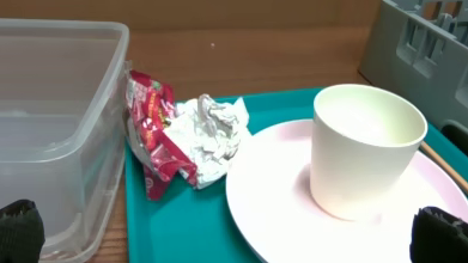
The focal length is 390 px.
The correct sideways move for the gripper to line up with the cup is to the right.
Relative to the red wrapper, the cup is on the right in the image.
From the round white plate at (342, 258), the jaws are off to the left as seen in the photo.
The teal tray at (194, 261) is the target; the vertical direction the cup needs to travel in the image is down.
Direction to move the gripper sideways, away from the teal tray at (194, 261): right.
